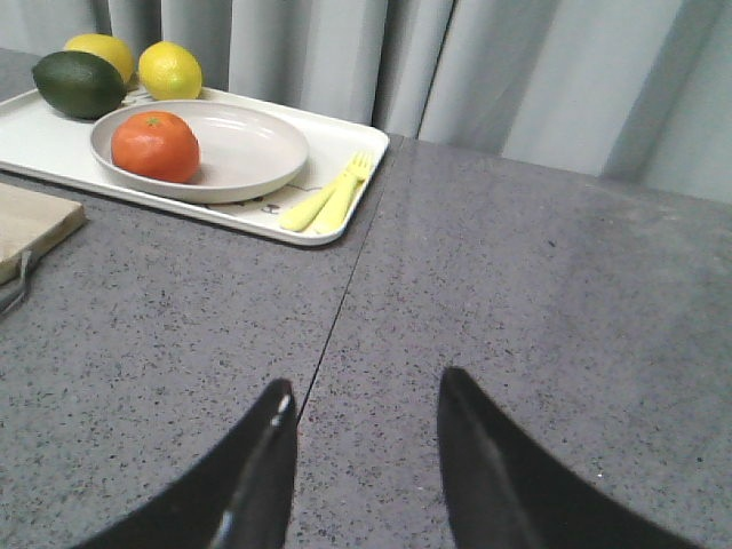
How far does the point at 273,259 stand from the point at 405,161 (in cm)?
25.3

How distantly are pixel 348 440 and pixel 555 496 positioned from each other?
0.252 metres

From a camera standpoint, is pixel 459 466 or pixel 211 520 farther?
pixel 459 466

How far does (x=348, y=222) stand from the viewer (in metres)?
0.507

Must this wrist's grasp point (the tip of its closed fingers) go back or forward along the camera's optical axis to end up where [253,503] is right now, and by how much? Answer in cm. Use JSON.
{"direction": "back", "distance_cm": 4.3}

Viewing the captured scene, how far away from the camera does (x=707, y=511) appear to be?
30.8 cm

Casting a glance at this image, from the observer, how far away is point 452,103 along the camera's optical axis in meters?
0.676

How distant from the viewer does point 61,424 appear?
11.60 inches

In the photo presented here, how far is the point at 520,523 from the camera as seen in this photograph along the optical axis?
64 mm

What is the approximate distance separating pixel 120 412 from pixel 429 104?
1.681 feet

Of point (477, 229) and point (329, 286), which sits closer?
point (329, 286)

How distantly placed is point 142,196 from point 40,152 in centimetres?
13.6

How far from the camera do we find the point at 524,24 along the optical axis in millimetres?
635

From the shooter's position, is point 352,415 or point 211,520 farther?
point 352,415

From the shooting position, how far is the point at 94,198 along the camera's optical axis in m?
0.479

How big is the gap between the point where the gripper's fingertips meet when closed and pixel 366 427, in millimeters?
213

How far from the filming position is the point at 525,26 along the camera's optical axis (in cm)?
63.7

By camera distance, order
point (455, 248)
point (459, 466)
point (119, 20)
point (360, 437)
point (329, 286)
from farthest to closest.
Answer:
1. point (119, 20)
2. point (455, 248)
3. point (329, 286)
4. point (360, 437)
5. point (459, 466)

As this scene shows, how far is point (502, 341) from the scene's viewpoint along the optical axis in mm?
400

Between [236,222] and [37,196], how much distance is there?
0.152 metres

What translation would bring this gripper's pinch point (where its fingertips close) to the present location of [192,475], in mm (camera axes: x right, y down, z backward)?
(-26, -2, 38)

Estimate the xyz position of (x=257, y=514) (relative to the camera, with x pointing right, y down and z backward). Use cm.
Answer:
(-1.4, 3.4, -7.6)

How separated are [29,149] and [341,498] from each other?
0.445m

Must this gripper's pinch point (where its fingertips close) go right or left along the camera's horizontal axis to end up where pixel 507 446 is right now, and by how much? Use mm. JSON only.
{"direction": "right", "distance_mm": 18}

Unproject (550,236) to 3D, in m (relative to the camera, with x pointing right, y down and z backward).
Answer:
(0.181, -0.024, -0.543)

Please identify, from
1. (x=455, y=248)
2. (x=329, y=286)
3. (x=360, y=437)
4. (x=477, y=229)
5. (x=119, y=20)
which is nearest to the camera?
(x=360, y=437)

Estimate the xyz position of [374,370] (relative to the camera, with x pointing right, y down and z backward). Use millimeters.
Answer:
(8, 69, -357)
